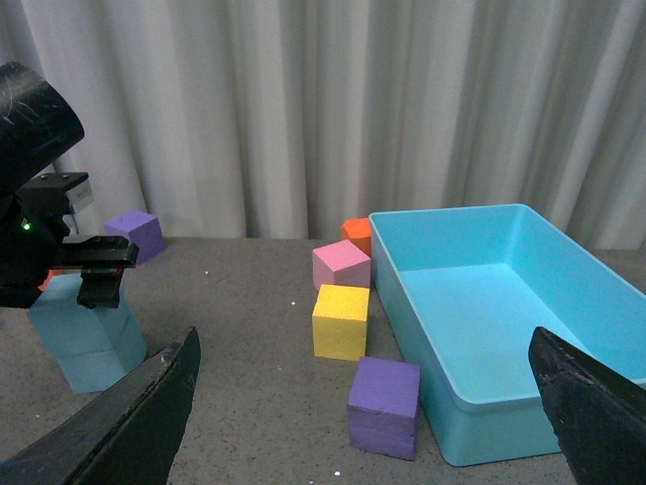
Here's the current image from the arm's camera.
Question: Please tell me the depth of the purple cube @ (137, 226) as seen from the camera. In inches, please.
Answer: 24.6 inches

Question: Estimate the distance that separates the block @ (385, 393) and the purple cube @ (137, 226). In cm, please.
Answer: 46.9 centimeters

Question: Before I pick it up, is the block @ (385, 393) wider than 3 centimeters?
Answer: Yep

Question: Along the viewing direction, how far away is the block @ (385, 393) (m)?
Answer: 0.349 meters

